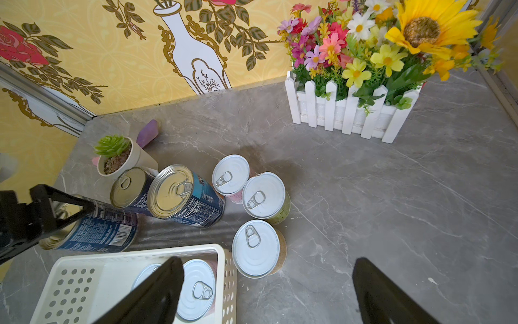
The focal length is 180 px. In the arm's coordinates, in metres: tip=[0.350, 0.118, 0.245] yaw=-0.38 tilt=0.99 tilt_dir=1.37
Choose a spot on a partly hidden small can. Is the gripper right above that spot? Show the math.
Partly hidden small can: pixel (267, 201)
Going straight down, the gripper lands at: (302, 269)
Gap right in the picture: about -0.044 m
Gap up in the picture: about 0.091 m
Picture right, in the arm's axes = (cos(yaw), sin(yaw)) = (cos(-0.38), sin(-0.38)) = (0.929, -0.371)
Picture up, in the arm's axes = (-sin(yaw), cos(yaw)) = (0.371, 0.929)
Move = gap right * picture right + gap up * picture up = -0.044 * (0.929, -0.371) + 0.091 * (0.371, 0.929) = (-0.007, 0.101) m
Goal = tip + move = (0.350, 0.118) + (-0.007, 0.101) = (0.343, 0.219) m
Length of the move = sqrt((-0.007)^2 + 0.101^2) = 0.101 m
Lined up (within 0.02 m)? 0.101 >= 0.02, so no
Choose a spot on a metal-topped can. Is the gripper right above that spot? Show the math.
Metal-topped can: pixel (184, 199)
Going straight down, the gripper lands at: (302, 269)
Gap right in the picture: about -0.166 m
Gap up in the picture: about 0.088 m
Picture right, in the arm's axes = (cos(yaw), sin(yaw)) = (cos(-0.38), sin(-0.38)) = (0.929, -0.371)
Picture up, in the arm's axes = (-sin(yaw), cos(yaw)) = (0.371, 0.929)
Move = gap right * picture right + gap up * picture up = -0.166 * (0.929, -0.371) + 0.088 * (0.371, 0.929) = (-0.122, 0.143) m
Goal = tip + move = (0.350, 0.118) + (-0.122, 0.143) = (0.228, 0.261) m
Length of the move = sqrt((-0.122)^2 + 0.143^2) = 0.188 m
Lined up (within 0.02 m)? 0.188 >= 0.02, so no
